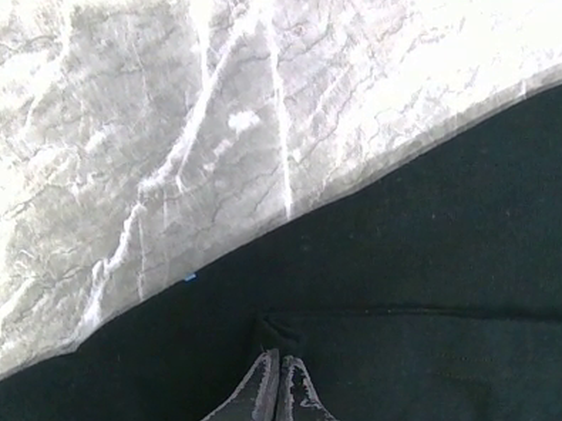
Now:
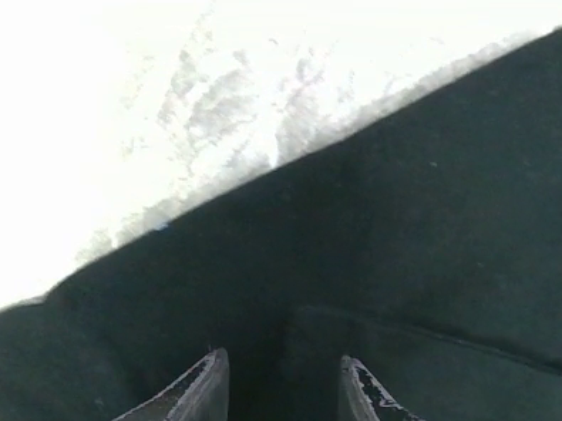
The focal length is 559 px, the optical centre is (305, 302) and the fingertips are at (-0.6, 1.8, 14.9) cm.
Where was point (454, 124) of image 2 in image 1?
[451, 180]
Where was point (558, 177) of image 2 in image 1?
[533, 224]
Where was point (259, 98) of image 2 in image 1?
[278, 153]
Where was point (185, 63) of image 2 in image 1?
[212, 120]
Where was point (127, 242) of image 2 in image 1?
[155, 291]
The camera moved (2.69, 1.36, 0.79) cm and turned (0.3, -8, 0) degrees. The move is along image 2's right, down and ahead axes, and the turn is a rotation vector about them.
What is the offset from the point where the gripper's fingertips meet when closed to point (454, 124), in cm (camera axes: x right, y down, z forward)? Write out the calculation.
Match in image 1: (451, 180)
Lens distortion: small
With the camera's turn undone = (451, 180) rotated by (-0.3, 8, 0) degrees = (538, 177)
Disparity in x = 538 - 454 = 84 px
Pixels from centre = 538 - 305 = 233 px
Depth = (focal length · move right - pixels from centre · move ahead) / disparity = (559 · 2.69 - 233 · 0.79) / 84 = (1503.71 - 184.07) / 84 = 1319.64 / 84 = 15.7 cm
Right of the camera = (x - centre x) · depth / focal length = (454 - 305) · 15.7 / 559 = 4.2 cm
Down from the camera = (y - centre y) · depth / focal length = (124 - 302) · 15.7 / 559 = -5.0 cm
From the fingertips = (right, down, depth) - fingertips = (4.2, -5.0, 15.7) - (-0.6, 1.8, 14.9) = (4.8, -6.8, 0.8) cm
Between the fingers? no
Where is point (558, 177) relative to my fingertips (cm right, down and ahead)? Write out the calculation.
Match in image 1: (533, 224)
Lens distortion: small
With the camera's turn undone = (533, 224) rotated by (-0.3, 8, 0) degrees = (630, 222)
Disparity in x = 630 - 558 = 72 px
Pixels from centre = 630 - 305 = 325 px
Depth = (focal length · move right - pixels from centre · move ahead) / disparity = (559 · 2.69 - 325 · 0.79) / 72 = (1503.71 - 256.75) / 72 = 1246.96 / 72 = 17.3 cm
Right of the camera = (x - centre x) · depth / focal length = (558 - 305) · 17.3 / 559 = 7.8 cm
Down from the camera = (y - centre y) · depth / focal length = (177 - 302) · 17.3 / 559 = -3.9 cm
From the fingertips = (right, down, depth) - fingertips = (7.8, -3.9, 17.3) - (-0.6, 1.8, 14.9) = (8.4, -5.7, 2.4) cm
Between the fingers? no
